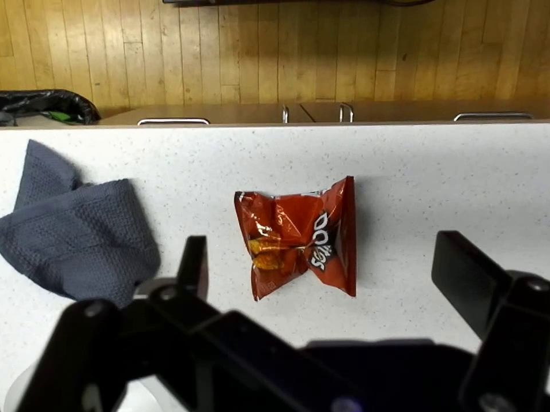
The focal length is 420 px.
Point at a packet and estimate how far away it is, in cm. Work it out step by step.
Position in the image: (296, 235)
Edge pixels: (245, 243), (356, 236)
Span in the image = √((356 - 245)² + (243 - 236)²) = 111 px
Real span ≈ 11.5 cm
Depth = focal length · real span / span in the image = 420 · 11.5 / 111 = 43.5 cm
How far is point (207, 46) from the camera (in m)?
1.330
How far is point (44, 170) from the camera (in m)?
0.478
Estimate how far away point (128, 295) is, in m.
0.468
